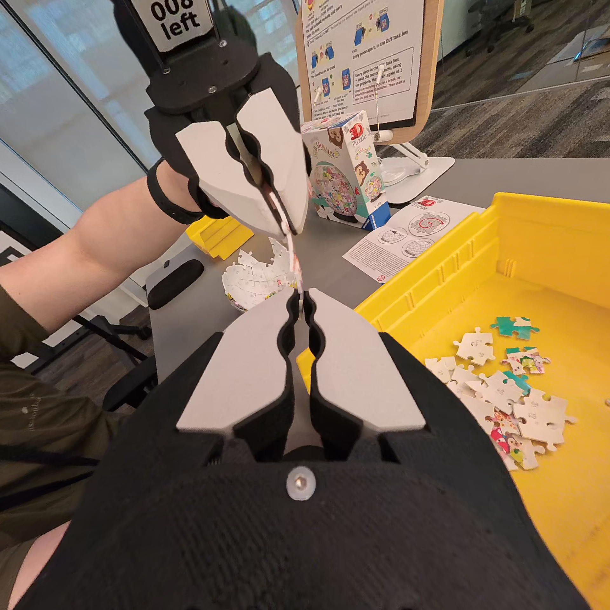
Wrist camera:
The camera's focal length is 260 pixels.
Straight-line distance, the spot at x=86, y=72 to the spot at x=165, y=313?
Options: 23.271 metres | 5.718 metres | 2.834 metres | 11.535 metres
2.834 metres
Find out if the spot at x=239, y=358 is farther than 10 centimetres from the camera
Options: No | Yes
No
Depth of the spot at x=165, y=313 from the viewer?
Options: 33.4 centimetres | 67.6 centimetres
67.6 centimetres
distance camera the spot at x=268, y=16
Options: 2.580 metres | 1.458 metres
2.580 metres
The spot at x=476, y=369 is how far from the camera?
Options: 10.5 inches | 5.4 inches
10.5 inches
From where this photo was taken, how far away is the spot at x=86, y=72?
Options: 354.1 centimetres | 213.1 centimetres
213.1 centimetres
